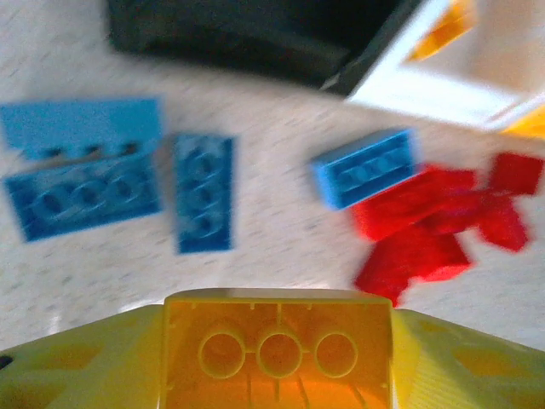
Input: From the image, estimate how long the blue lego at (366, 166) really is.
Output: It comes to about 6.6 cm.
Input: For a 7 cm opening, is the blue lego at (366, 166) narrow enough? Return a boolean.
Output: True
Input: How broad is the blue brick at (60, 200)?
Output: Approximately 3.0 cm.
